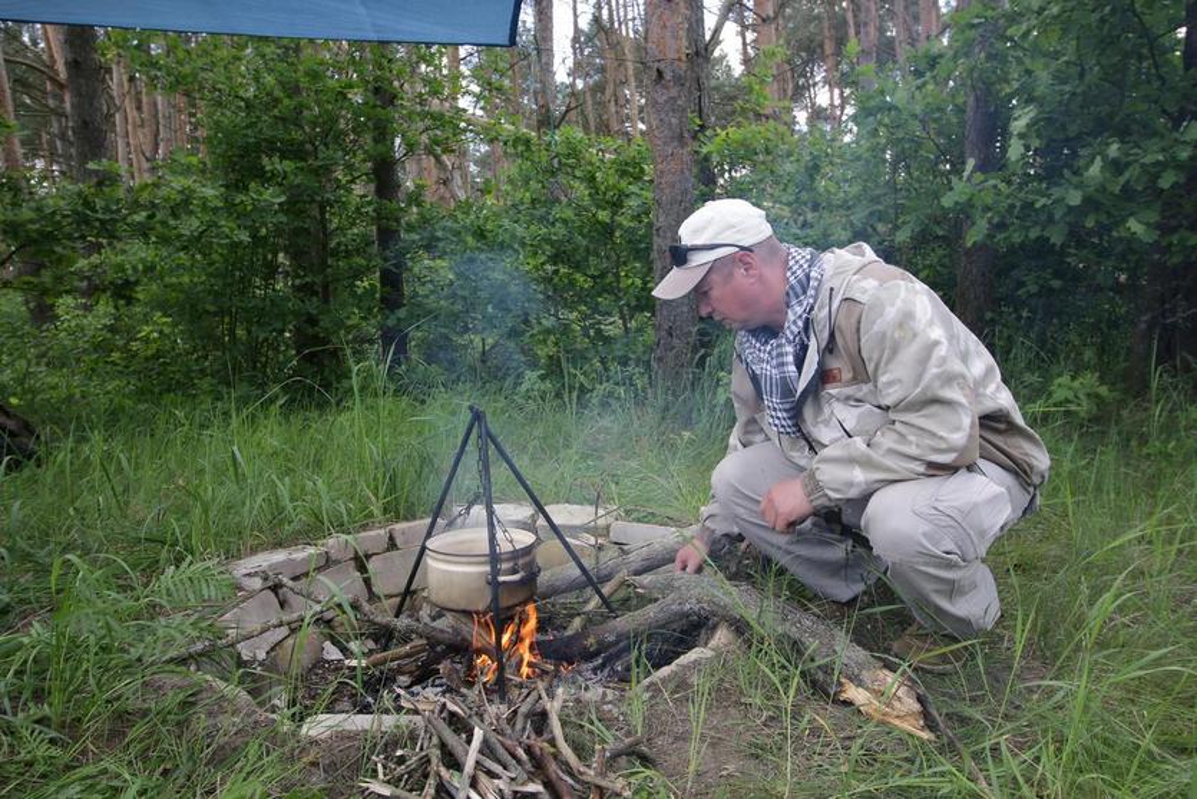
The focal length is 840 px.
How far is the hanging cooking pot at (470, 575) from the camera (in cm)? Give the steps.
Edge pixels: (424, 568), (538, 568)
Actual size ~ 35.8 cm
Size in the image = 538 - 424 = 114 px
Depth = focal length * actual size / size in the image = 840 * 35.8 / 114 = 263.8 cm
